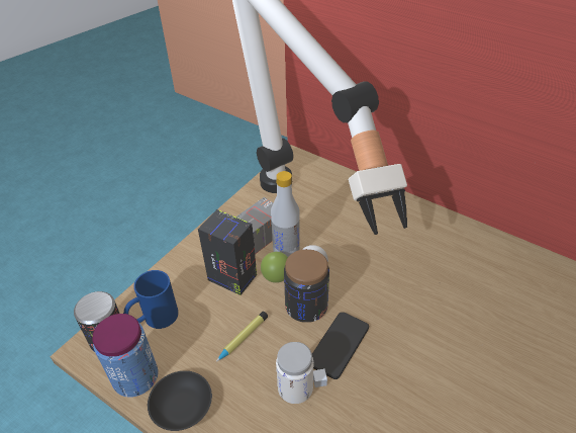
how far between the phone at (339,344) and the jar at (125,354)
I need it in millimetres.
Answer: 397 mm
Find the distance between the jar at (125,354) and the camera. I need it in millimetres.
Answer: 895 mm
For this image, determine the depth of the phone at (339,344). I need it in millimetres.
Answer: 1043 mm
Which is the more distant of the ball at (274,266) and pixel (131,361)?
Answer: The ball at (274,266)
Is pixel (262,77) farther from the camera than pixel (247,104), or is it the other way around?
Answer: Pixel (247,104)
